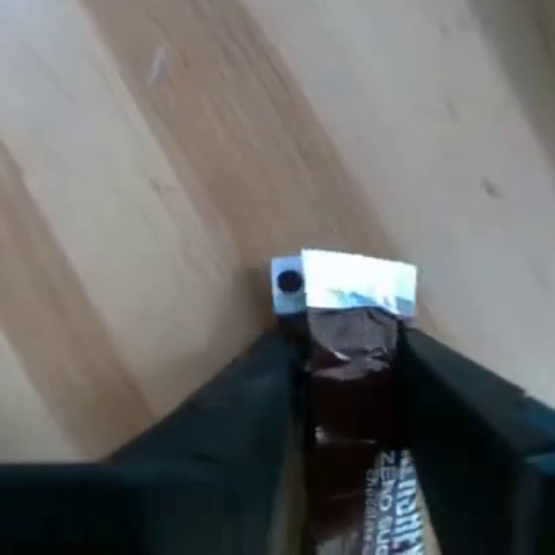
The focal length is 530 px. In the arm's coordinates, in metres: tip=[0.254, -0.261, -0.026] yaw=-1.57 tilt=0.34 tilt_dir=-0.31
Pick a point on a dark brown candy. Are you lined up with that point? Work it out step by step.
Dark brown candy: at (349, 377)
Where the gripper would land: (345, 350)
Offset right in the picture: about -0.004 m
Offset up in the picture: about 0.001 m
Picture right, in the arm's axes = (cos(yaw), sin(yaw)) = (cos(-1.57), sin(-1.57)) = (0.001, -1.000)
Picture up, in the arm's axes = (-sin(yaw), cos(yaw)) = (1.000, 0.001)
Move = offset right * picture right + offset up * picture up = -0.004 * (0.001, -1.000) + 0.001 * (1.000, 0.001) = (0.001, 0.004) m
New position = tip + move = (0.254, -0.261) + (0.001, 0.004) = (0.255, -0.257) m
Length of the move = sqrt(0.001^2 + 0.004^2) = 0.004 m
Lined up (within 0.02 m)? 0.004 < 0.02, so yes
